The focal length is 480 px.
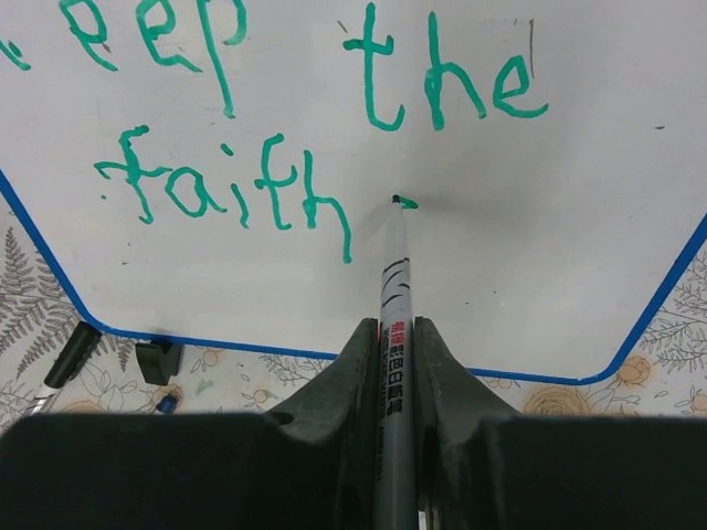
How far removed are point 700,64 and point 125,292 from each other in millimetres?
271

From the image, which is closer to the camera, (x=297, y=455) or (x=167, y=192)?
(x=297, y=455)

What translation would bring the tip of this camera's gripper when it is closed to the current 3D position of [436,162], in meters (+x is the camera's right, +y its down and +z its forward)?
(0.018, -0.059, 0.030)

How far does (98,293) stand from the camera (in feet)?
0.877

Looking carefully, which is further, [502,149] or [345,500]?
[502,149]

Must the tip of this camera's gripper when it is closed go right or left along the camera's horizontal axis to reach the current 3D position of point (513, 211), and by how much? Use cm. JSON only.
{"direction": "right", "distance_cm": 5.1}

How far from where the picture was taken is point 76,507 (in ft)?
0.102

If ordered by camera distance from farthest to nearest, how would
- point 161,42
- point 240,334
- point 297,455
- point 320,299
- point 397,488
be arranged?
1. point 240,334
2. point 320,299
3. point 161,42
4. point 397,488
5. point 297,455

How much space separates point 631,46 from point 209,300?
21.7 cm

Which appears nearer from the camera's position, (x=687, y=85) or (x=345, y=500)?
(x=345, y=500)

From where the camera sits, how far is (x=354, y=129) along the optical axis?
0.176 m

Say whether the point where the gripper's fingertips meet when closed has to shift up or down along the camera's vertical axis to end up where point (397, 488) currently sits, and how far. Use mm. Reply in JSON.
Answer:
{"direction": "down", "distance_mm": 24}

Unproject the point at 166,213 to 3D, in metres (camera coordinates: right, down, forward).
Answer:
(-0.082, -0.023, 0.220)

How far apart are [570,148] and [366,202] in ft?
0.266

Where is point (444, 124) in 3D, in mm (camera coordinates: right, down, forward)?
(33, -50, 168)

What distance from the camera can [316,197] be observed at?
0.657 ft

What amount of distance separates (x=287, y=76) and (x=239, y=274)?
10.7cm

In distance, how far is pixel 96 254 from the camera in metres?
0.245

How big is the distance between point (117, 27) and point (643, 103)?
0.576ft

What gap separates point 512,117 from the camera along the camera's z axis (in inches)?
6.37

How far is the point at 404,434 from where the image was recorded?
10.3 cm

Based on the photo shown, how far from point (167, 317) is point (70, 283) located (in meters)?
0.051

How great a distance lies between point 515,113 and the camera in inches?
6.32

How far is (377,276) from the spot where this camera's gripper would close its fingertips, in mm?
80

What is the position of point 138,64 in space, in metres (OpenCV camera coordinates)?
(-0.074, -0.069, 0.173)

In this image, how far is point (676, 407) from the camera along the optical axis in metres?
0.269

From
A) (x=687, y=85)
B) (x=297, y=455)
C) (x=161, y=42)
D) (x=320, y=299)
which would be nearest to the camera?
(x=297, y=455)
